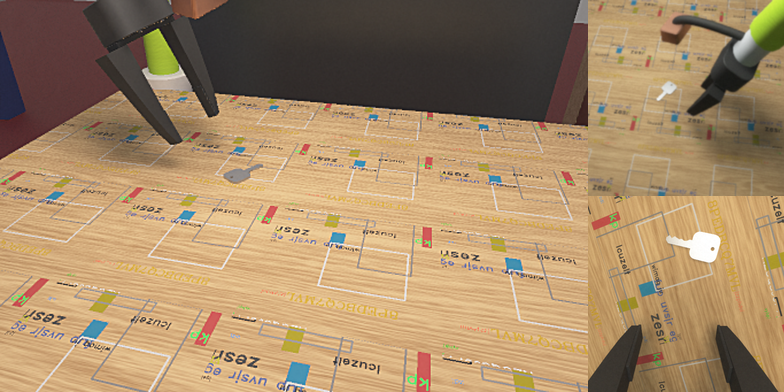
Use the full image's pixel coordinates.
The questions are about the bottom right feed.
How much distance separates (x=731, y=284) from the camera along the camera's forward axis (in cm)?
18.0

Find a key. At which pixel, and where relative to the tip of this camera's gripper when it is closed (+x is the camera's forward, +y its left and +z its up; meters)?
(699, 245), offset (0.023, -0.019, 0.079)

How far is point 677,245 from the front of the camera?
0.18 metres

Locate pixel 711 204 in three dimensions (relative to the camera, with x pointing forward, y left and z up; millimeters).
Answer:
(174, -25, 86)

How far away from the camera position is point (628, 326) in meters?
0.20

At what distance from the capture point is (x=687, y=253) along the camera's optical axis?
0.18 meters

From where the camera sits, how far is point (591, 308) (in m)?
0.20

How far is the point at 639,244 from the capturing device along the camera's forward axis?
18.6cm

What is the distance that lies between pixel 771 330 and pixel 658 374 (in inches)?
5.04

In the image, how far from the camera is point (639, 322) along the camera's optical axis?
195 millimetres

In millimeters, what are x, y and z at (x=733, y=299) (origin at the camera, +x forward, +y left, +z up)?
(181, -47, -6)

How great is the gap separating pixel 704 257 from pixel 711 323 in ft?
0.22

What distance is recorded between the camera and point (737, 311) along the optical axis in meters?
0.18

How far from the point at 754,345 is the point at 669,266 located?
117mm

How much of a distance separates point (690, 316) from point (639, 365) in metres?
0.08
